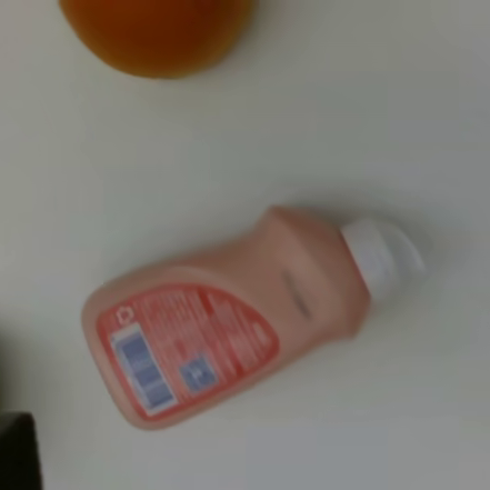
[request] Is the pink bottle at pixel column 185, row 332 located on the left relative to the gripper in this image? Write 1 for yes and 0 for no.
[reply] 1
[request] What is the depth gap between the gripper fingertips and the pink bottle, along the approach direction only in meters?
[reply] about 0.106 m
